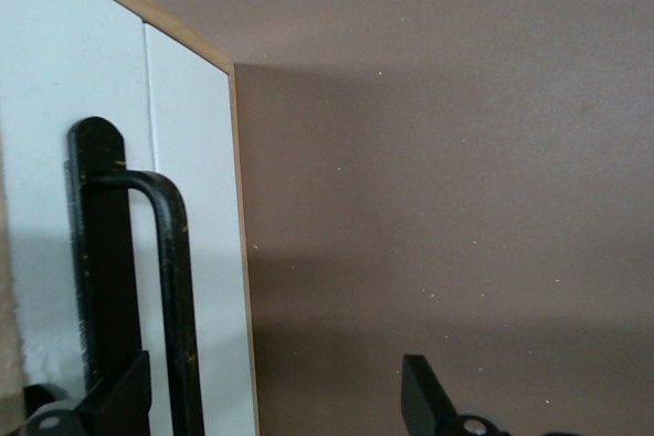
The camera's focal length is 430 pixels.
How far sideways must you move the gripper to be aligned with the handle bar @ [173, 314]? (in m) Roughly is fine.
=> 0.04 meters to the left.
In the wrist-mounted camera's picture, how far above or below the tool's aim does the handle bar @ [173, 314] appear? (in m) Roughly is fine.
=> 0.03 meters up.
